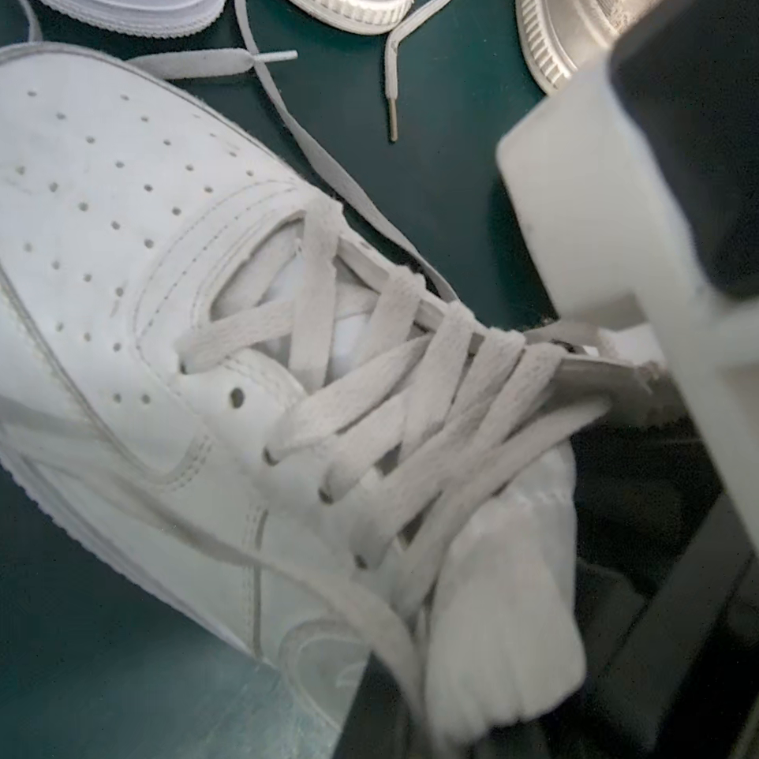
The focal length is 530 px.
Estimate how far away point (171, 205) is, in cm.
11.3
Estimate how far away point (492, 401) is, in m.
0.101
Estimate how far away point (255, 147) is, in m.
0.133
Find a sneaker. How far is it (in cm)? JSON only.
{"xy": [275, 426], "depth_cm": 9.7}
